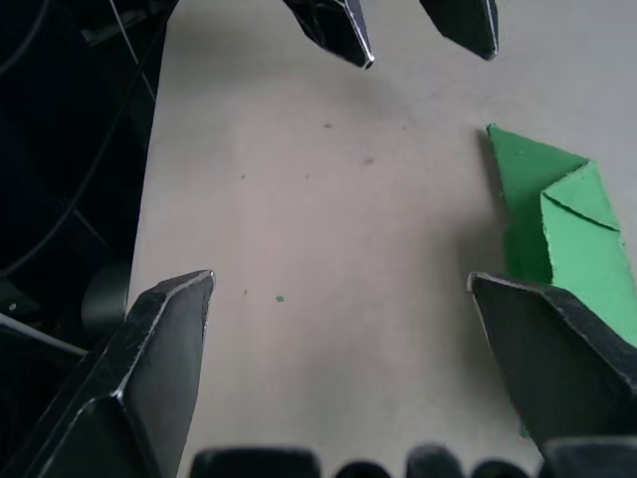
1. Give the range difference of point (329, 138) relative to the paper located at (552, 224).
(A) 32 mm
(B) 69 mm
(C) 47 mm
(B)
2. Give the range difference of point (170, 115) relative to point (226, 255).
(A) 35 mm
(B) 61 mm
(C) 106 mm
(B)
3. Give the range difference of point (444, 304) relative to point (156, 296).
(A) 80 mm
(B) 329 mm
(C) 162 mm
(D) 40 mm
(A)
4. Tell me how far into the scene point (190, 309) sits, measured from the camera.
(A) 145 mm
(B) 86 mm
(B)
